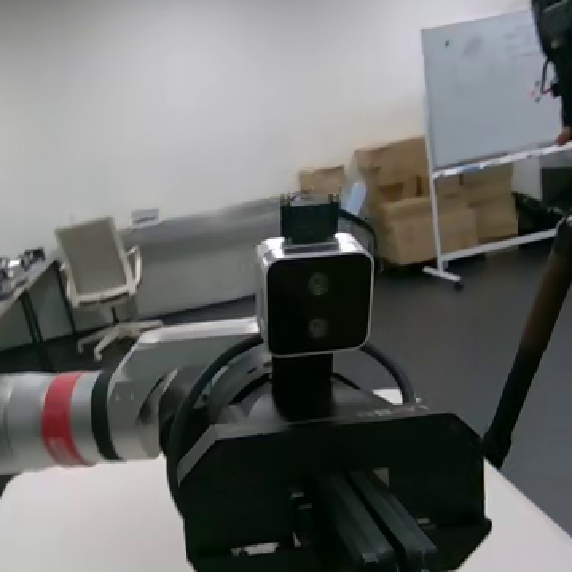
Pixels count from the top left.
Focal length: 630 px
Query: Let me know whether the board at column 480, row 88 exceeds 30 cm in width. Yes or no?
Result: Yes.
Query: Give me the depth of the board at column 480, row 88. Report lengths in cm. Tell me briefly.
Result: That's 396 cm.
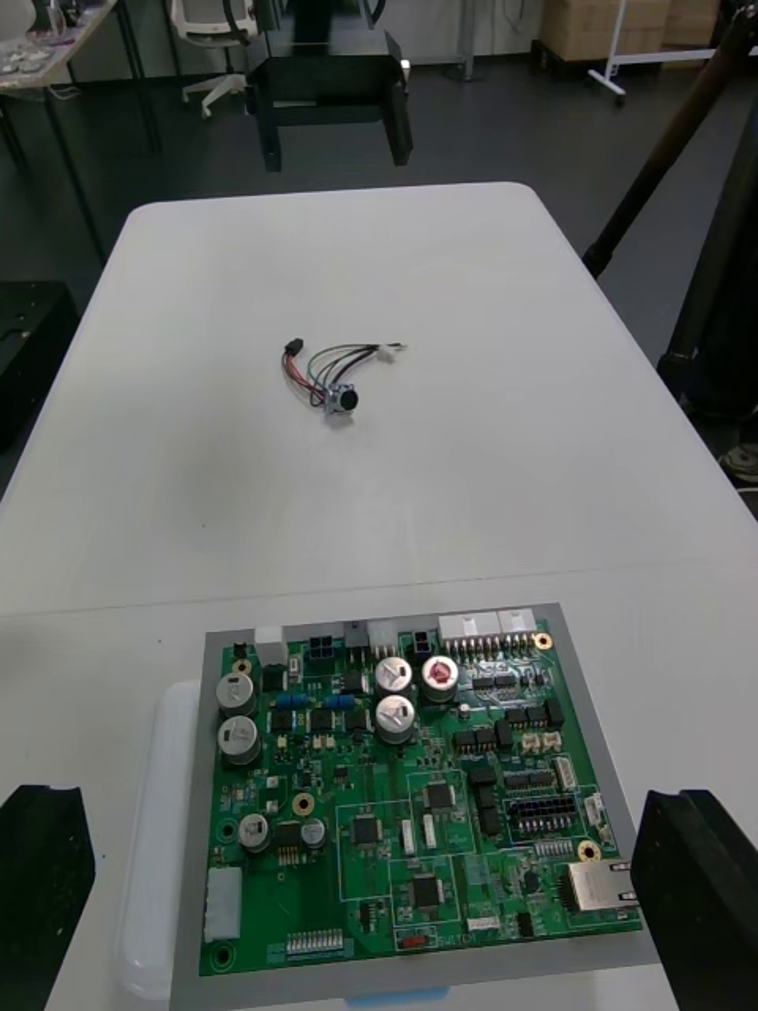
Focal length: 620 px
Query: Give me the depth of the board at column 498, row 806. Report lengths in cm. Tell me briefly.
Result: That's 27 cm.
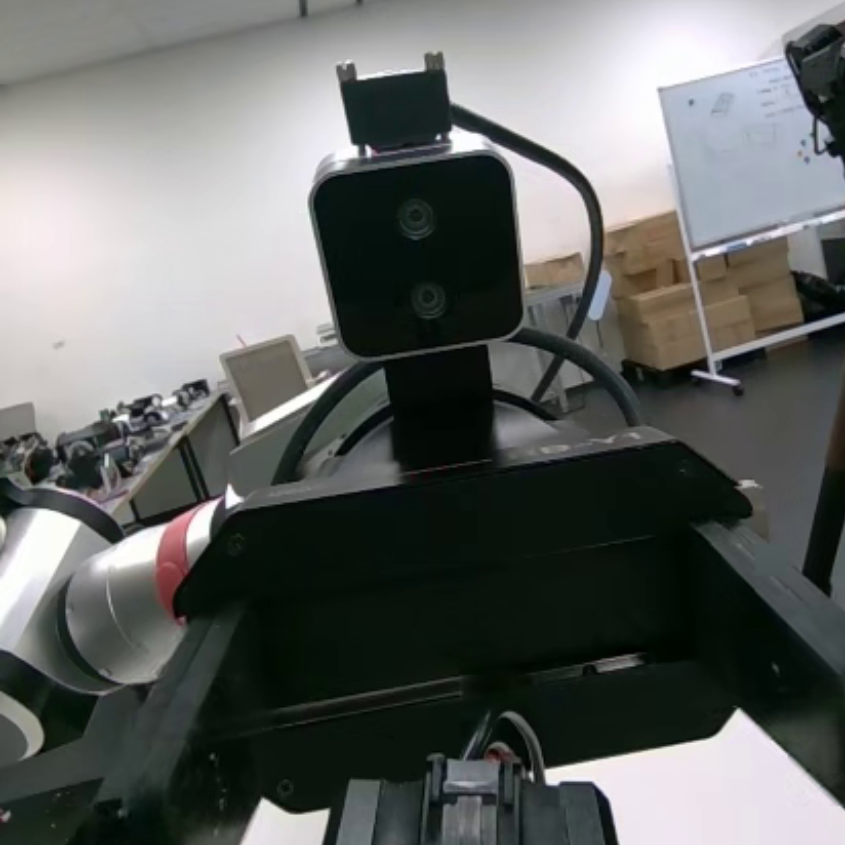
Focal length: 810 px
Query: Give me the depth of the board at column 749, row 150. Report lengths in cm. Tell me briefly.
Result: That's 422 cm.
